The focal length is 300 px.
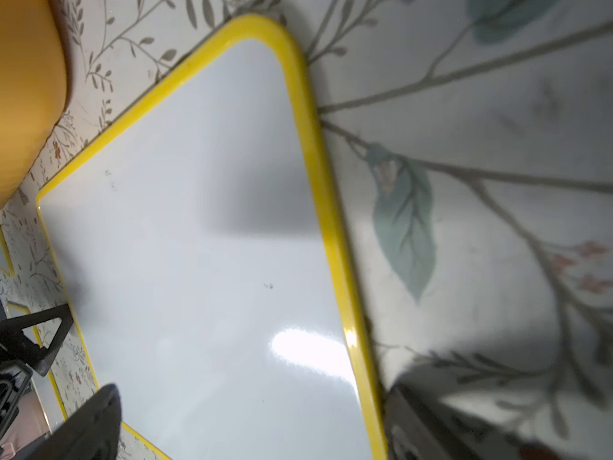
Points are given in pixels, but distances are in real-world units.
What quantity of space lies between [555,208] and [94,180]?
0.697ft

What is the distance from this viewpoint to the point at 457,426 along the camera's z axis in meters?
0.091

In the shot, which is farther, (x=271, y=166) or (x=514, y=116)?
(x=271, y=166)

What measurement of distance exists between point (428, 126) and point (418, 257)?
3.0 cm

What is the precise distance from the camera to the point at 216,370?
15.1 cm

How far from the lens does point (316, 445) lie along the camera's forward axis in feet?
0.408

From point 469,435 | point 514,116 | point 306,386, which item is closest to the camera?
point 514,116

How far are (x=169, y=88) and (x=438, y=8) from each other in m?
0.096

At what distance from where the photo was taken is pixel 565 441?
0.259ft

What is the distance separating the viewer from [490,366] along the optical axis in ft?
0.272

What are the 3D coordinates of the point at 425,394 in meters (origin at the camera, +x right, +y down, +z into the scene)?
(0.033, 0.043, 0.094)

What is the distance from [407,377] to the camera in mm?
95

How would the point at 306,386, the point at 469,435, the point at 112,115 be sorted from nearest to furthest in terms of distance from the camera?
the point at 469,435
the point at 306,386
the point at 112,115

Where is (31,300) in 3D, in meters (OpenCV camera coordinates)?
(-0.392, 0.094, 0.374)

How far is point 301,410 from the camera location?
0.123 meters

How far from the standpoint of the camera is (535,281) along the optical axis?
7.4cm

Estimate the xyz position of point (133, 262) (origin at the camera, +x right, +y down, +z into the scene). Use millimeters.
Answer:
(-107, 19, 172)

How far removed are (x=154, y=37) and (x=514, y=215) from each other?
0.435 feet

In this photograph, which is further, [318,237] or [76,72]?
[76,72]

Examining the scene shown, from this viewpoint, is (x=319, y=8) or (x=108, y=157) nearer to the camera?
(x=319, y=8)

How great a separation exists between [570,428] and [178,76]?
0.148 m

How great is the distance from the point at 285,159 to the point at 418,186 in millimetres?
40

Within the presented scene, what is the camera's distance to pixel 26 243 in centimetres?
31.6
